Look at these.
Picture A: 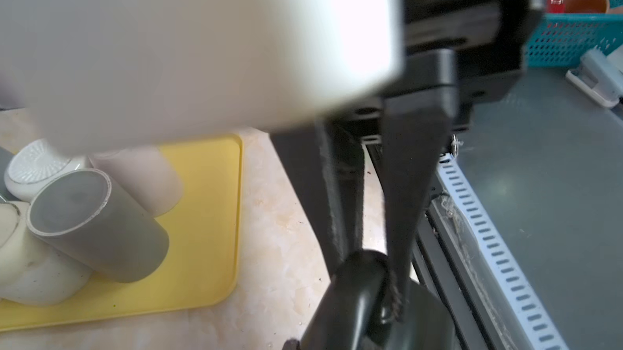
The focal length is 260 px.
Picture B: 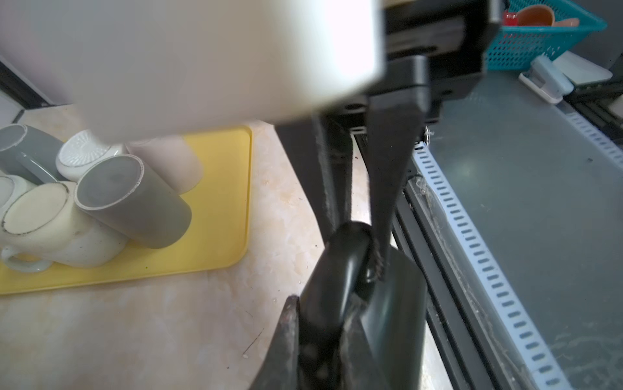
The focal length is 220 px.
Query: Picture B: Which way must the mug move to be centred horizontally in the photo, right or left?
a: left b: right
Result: b
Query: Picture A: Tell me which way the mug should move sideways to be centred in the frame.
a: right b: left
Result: a
